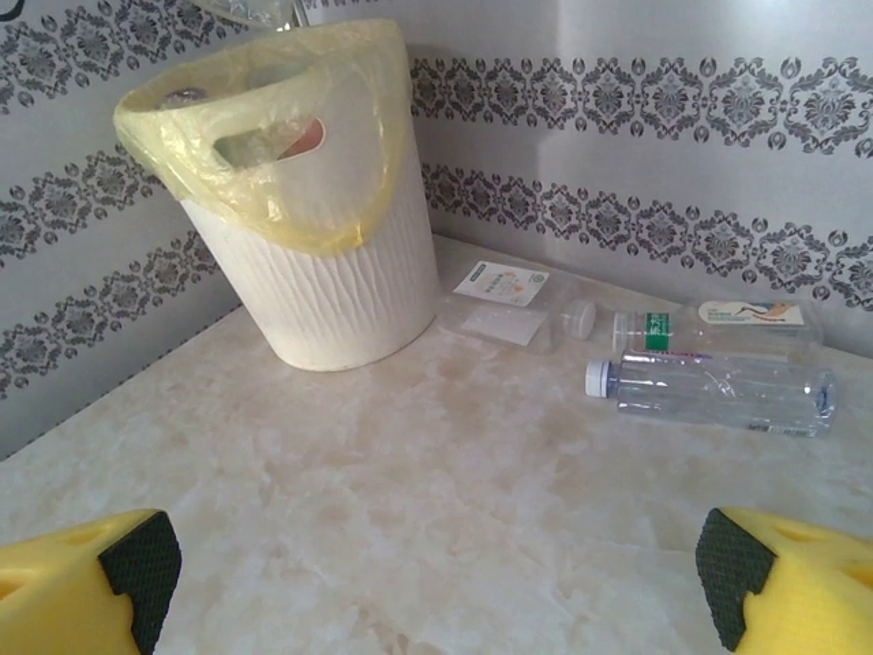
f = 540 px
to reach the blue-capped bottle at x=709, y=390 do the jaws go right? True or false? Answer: true
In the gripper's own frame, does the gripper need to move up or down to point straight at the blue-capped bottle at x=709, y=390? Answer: down
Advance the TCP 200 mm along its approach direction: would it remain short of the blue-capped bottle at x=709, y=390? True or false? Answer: true
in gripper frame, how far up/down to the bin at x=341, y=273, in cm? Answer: down by 9.8
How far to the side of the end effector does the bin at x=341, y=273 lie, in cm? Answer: left by 8.9
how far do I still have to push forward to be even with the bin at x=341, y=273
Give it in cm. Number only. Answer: 41.4
